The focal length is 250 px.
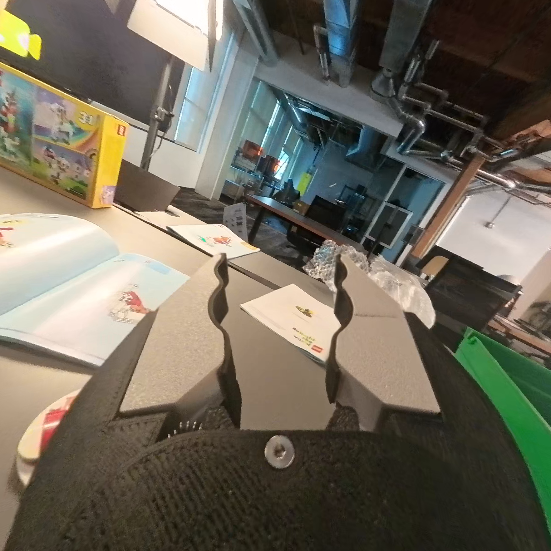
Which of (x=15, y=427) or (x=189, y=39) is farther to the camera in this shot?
(x=189, y=39)

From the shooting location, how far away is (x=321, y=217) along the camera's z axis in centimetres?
319.8

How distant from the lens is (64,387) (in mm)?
157

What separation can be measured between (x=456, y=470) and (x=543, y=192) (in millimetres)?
6569

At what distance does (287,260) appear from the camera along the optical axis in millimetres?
3190

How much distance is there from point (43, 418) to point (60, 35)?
1.941 metres

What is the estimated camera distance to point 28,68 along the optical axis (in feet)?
4.090

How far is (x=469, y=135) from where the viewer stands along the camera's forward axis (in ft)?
13.830

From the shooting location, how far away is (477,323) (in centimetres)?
168.8

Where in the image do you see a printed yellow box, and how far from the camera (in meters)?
[47, 140], 0.388 meters

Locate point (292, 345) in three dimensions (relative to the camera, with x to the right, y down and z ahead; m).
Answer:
(0.020, 0.084, 0.299)

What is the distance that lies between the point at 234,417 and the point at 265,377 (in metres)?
0.054

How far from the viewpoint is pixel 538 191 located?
14.404ft

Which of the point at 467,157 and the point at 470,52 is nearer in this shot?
the point at 470,52

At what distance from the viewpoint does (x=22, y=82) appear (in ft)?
1.219

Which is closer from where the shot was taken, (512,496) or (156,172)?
(512,496)

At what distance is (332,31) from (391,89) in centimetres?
134.4

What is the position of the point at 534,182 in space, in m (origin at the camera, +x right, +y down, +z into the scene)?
(4.853, -1.729, 4.587)
